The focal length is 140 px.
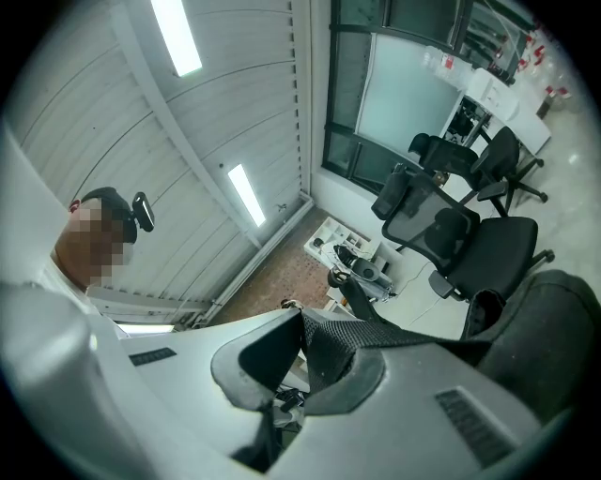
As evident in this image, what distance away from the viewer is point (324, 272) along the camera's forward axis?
322.9cm

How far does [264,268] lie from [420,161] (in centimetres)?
338.0

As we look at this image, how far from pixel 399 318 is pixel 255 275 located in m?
2.957

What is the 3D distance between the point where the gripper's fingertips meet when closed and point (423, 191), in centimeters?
113.9

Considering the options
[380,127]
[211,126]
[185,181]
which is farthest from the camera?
[380,127]

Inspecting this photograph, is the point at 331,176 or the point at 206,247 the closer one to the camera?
the point at 206,247

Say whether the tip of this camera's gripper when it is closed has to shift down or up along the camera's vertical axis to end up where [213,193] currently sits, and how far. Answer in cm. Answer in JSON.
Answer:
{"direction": "up", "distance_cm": 61.3}

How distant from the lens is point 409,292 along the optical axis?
1.688 meters

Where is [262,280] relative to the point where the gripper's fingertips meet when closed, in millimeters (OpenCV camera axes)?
(-885, 927, 3088)

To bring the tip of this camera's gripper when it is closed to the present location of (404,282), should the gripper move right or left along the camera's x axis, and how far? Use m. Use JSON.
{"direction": "right", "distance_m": 1.726}

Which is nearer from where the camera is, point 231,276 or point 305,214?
point 231,276

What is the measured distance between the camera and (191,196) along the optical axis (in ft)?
4.808

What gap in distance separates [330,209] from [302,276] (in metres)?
1.859

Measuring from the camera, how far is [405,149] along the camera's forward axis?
5.627ft

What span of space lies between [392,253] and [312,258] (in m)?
1.817

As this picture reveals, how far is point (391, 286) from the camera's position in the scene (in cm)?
227.0

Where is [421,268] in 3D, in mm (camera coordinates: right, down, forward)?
(1829, 448, 1748)

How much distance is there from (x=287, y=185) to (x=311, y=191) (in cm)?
83.5

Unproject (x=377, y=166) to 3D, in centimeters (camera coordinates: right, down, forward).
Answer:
(147.7, -140.8, 236.9)

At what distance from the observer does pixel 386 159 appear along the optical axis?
7.028 feet

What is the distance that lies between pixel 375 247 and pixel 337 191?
146.9 cm

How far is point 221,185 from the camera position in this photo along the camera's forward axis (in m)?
1.746

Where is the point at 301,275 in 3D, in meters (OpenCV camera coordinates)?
(0.033, 0.838, 3.225)

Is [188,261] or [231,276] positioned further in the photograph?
[231,276]

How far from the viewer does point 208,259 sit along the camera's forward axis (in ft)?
7.612

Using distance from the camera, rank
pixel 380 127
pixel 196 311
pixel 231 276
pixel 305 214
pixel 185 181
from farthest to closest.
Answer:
pixel 305 214 → pixel 231 276 → pixel 196 311 → pixel 380 127 → pixel 185 181

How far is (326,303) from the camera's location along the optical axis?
294.0cm
